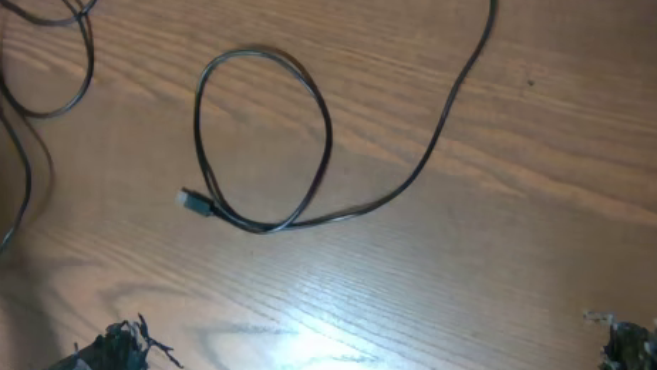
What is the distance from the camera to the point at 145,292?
487mm

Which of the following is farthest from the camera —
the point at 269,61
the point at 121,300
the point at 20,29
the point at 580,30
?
the point at 20,29

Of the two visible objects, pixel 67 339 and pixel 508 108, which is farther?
pixel 67 339

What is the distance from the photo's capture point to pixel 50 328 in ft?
1.70

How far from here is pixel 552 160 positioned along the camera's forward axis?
1.260 ft

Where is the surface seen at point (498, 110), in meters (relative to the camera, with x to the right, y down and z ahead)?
(0.150, -0.066, 0.398)

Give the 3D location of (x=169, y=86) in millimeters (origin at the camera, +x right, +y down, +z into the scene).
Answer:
(-160, -100, 486)

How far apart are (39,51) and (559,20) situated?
0.53 m

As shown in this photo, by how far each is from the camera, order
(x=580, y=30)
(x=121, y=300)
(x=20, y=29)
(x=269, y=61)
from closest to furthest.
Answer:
(x=580, y=30) → (x=269, y=61) → (x=121, y=300) → (x=20, y=29)

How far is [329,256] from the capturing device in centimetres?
43.5

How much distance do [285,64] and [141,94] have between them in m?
0.16

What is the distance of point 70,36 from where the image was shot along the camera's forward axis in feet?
1.71

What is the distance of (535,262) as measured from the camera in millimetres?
385

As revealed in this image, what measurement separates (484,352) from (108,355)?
375 millimetres

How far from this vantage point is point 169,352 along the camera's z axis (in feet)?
1.57

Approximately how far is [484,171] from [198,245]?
0.29 m

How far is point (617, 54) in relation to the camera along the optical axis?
0.37 metres

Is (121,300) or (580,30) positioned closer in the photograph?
(580,30)

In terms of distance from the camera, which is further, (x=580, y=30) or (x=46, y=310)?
(x=46, y=310)

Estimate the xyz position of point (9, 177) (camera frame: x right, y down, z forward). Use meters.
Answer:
(-0.354, -0.008, 0.537)

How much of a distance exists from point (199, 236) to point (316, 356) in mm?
165

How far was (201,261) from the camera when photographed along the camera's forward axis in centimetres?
47.1

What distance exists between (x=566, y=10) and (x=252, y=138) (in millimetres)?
306
